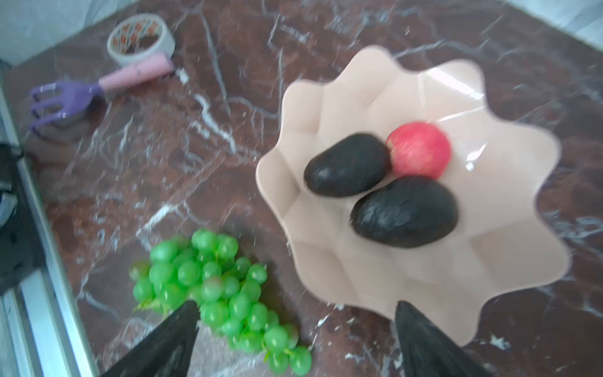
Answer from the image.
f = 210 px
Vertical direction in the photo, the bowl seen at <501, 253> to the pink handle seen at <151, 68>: up.
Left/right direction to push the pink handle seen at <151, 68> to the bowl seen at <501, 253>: right.
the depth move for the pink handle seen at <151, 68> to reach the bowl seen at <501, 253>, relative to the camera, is closer
